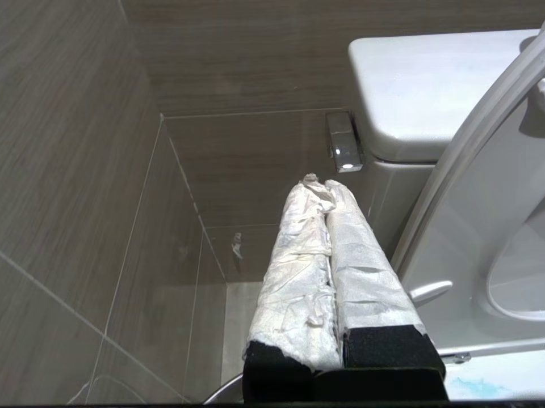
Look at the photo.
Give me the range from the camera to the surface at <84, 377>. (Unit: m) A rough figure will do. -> 0.36
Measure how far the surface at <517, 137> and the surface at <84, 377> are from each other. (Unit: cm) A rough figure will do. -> 44
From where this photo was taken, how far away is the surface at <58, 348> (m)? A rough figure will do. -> 0.32
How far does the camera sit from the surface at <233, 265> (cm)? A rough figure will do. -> 103
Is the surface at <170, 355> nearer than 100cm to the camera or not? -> yep
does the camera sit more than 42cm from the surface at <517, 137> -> nope
